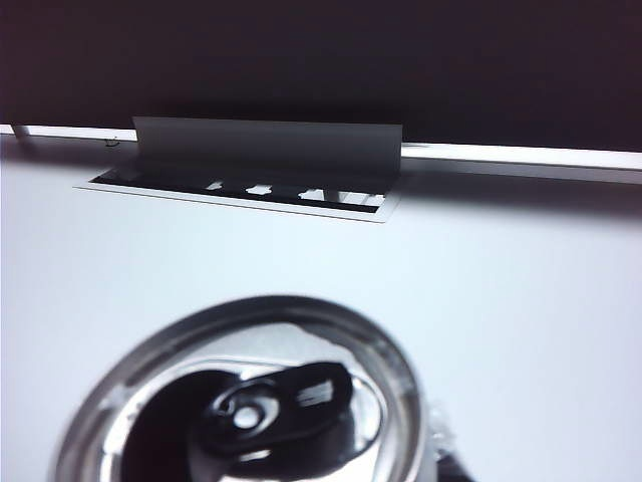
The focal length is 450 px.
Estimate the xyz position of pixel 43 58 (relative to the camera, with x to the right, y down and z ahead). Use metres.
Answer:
(-0.401, -0.256, 0.647)

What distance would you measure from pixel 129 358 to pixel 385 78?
1.160ft

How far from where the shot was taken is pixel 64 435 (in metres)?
0.241

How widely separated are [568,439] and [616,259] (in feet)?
0.547

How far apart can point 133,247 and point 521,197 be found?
13.95 inches

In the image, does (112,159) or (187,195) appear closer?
(187,195)

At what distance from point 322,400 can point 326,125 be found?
0.320 meters

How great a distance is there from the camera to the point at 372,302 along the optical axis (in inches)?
12.21

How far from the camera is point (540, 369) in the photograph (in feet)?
0.816

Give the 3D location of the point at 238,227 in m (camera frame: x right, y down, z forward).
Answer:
(-0.082, -0.011, 0.423)

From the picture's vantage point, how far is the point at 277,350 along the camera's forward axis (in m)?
0.291

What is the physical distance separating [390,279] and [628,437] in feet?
0.541

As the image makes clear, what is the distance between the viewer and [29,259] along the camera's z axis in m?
0.407

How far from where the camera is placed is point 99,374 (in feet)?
0.914

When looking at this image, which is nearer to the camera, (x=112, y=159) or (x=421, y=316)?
(x=421, y=316)

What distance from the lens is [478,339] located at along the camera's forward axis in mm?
272

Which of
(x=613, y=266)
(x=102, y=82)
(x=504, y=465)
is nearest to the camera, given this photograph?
(x=504, y=465)

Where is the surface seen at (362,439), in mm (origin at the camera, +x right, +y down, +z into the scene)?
(18, 101, 233)

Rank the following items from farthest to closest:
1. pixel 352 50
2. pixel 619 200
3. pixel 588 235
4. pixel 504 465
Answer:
pixel 352 50 > pixel 619 200 > pixel 588 235 > pixel 504 465

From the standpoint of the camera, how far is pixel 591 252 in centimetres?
33.7

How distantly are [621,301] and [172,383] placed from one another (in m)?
0.280

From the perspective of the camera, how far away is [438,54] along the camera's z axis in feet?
1.436

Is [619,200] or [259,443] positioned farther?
[619,200]
